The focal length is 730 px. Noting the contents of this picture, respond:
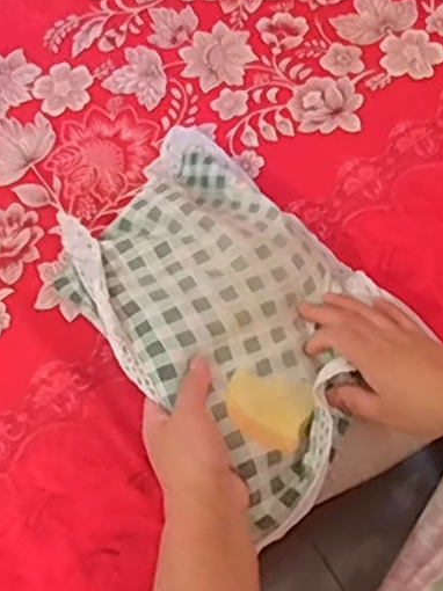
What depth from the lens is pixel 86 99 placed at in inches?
32.91

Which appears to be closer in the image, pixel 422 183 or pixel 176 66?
pixel 422 183

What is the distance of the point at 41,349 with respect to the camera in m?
0.738

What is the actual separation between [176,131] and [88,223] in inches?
5.39

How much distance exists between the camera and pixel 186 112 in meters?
0.809

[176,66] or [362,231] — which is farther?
[176,66]

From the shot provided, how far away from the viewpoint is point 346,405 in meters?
0.584

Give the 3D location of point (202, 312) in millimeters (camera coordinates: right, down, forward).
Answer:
(-14, 12, 596)

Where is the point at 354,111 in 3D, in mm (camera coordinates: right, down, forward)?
(145, -201, 769)

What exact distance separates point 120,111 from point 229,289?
319mm

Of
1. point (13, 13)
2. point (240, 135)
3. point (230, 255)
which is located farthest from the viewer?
point (13, 13)

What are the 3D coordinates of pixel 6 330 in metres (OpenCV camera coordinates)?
(-0.210, 0.031, 0.756)

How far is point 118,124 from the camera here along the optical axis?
81.7cm

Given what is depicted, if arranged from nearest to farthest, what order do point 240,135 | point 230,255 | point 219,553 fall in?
point 219,553
point 230,255
point 240,135

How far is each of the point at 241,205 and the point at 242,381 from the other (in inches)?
7.40

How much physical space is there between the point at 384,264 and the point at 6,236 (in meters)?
0.396

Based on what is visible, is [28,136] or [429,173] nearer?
[429,173]

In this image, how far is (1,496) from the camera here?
2.267 feet

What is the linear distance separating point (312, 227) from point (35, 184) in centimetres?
31.0

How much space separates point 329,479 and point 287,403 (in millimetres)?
79

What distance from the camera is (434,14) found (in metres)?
0.789

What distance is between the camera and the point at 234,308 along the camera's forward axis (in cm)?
60.4

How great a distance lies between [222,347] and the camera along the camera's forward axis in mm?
593
